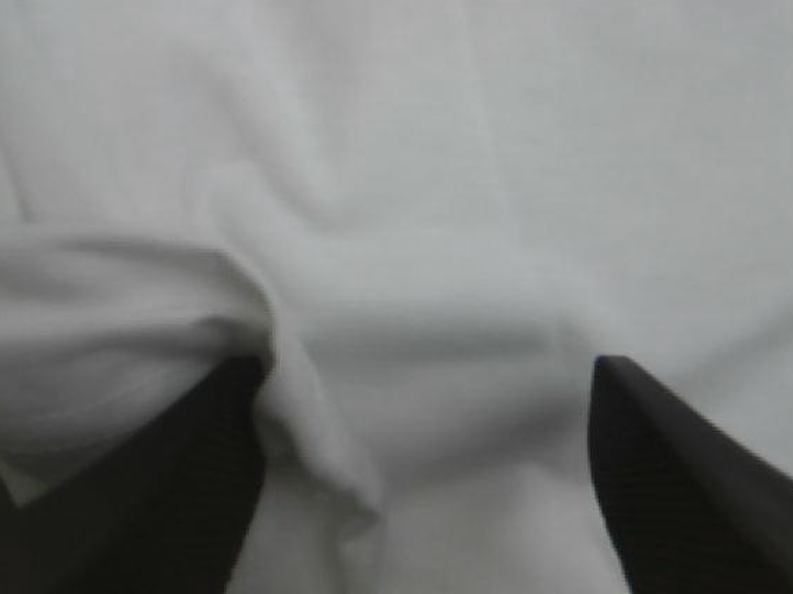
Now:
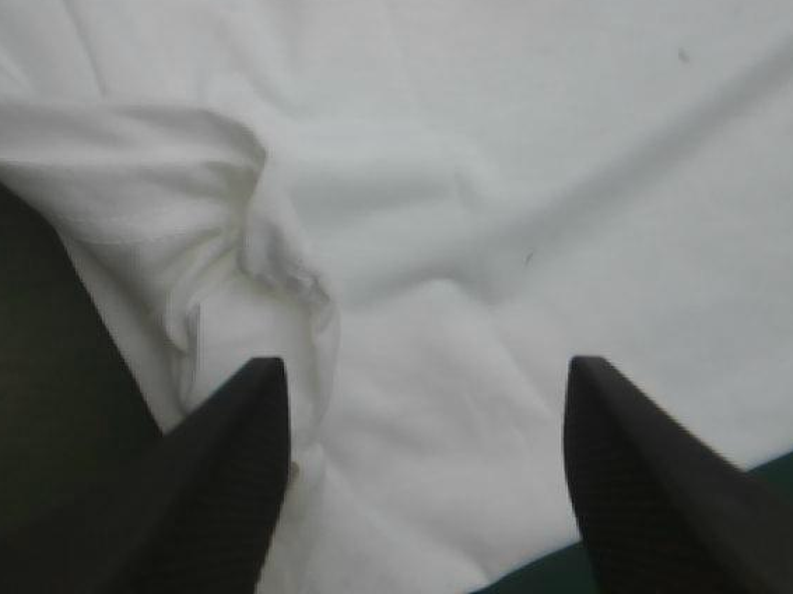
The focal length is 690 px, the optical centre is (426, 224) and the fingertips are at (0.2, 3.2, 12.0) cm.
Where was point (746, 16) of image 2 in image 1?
out of view
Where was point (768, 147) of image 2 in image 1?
out of view
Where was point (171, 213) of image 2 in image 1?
[140, 392]
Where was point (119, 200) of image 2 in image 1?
[65, 386]
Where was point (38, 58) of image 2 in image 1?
out of view
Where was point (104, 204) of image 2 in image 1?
[39, 395]
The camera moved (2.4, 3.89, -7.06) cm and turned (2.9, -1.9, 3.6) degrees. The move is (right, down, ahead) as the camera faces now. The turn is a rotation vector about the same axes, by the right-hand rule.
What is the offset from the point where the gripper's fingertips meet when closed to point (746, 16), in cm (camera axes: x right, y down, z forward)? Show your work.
In image 1: out of view, so can't triangulate
Depth by eye ~ 22.2 cm
Right of the camera = (x - centre x) * depth / focal length = (746 - 426) * 22.2 / 690 = 10.3 cm
Down from the camera = (y - centre y) * depth / focal length = (16 - 224) * 22.2 / 690 = -6.7 cm
Offset = (right, down, depth) - fingertips = (10.3, -6.7, 22.2) - (0.2, 3.2, 12.0) = (10.1, -9.9, 10.2) cm
Would closing now pinch that exact spot? no
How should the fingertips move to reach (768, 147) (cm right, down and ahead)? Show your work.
In image 1: out of view, so can't triangulate
Depth by eye ~ 22.8 cm
Right of the camera = (x - centre x) * depth / focal length = (768 - 426) * 22.8 / 690 = 11.3 cm
Down from the camera = (y - centre y) * depth / focal length = (147 - 224) * 22.8 / 690 = -2.5 cm
Offset = (right, down, depth) - fingertips = (11.3, -2.5, 22.8) - (0.2, 3.2, 12.0) = (11.1, -5.7, 10.8) cm
Would closing now pinch that exact spot? no
